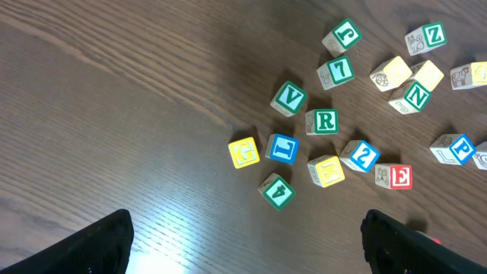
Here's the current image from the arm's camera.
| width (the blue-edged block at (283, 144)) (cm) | 3.5 |
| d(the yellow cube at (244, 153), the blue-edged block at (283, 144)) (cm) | 4.7 |
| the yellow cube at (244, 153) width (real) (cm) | 3.1 |
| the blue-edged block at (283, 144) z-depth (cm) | 28.9 |
